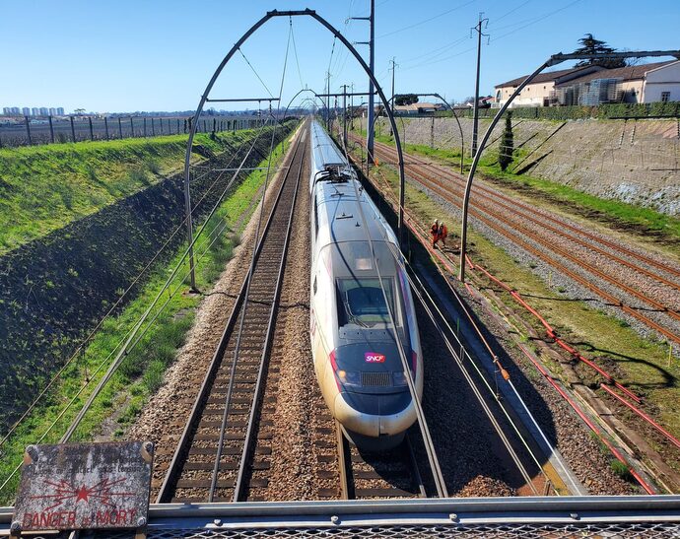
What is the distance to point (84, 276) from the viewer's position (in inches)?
680

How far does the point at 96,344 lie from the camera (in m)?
14.3

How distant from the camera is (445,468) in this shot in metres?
8.91

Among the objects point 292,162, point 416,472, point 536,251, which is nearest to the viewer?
point 416,472

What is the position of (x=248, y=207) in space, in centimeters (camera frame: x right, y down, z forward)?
(-542, -369, 3284)

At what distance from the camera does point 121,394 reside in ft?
38.7

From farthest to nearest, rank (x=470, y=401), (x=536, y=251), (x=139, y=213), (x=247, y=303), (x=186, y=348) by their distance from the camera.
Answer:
(x=139, y=213) → (x=536, y=251) → (x=247, y=303) → (x=186, y=348) → (x=470, y=401)

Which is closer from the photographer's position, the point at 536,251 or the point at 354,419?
the point at 354,419

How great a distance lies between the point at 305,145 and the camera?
2776 inches

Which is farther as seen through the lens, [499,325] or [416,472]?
[499,325]

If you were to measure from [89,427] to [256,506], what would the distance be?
756 centimetres

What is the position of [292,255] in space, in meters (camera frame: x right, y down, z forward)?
(-1.86, -0.54, 21.50)

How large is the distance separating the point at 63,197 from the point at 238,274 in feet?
27.6

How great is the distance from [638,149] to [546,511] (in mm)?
34391

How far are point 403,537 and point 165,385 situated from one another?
29.5ft

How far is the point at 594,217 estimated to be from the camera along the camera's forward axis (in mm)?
27109

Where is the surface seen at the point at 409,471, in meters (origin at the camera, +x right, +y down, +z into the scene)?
(1.11, 3.23, 8.81)

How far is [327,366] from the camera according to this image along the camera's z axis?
9555 mm

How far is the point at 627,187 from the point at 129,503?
3187 centimetres

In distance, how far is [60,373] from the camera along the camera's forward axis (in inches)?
477

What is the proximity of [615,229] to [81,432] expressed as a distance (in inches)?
902

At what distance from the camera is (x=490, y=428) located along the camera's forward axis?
33.2 ft
